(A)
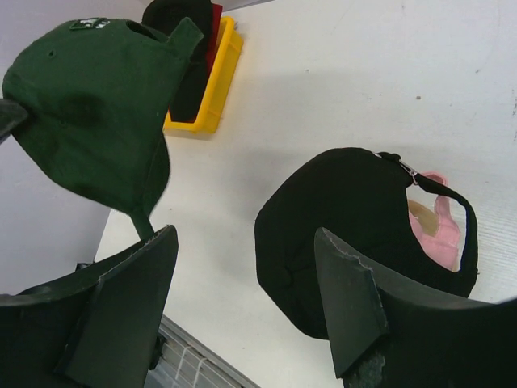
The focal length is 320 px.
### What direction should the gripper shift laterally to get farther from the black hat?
Left

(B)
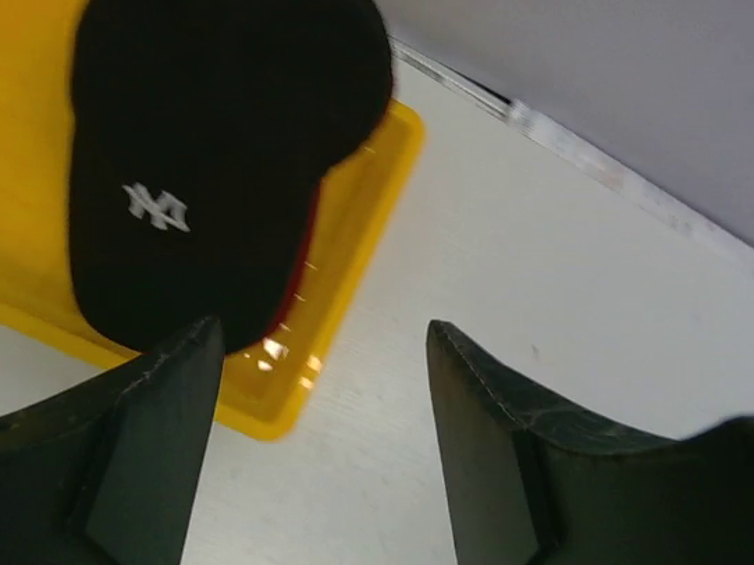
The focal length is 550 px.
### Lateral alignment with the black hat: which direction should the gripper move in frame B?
Left

